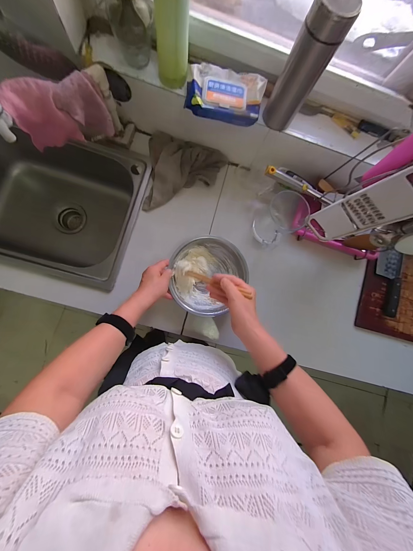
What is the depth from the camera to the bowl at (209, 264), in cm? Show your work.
Opposite edges: (208, 235), (208, 317)
True size across the line of sight ≈ 21.9 cm
Apparent size = 317 − 235 = 82 px
Focal length ≈ 220 px
Depth = focal length × true size ÷ apparent size = 220 × 21.9 ÷ 82 = 58.8 cm
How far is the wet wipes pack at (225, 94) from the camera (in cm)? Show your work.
Opposite edges: (186, 85), (261, 101)
True size across the line of sight ≈ 17.0 cm
Apparent size = √((261 − 186)² + (101 − 85)²) = 77 px
Depth = focal length × true size ÷ apparent size = 220 × 17.0 ÷ 77 = 48.6 cm
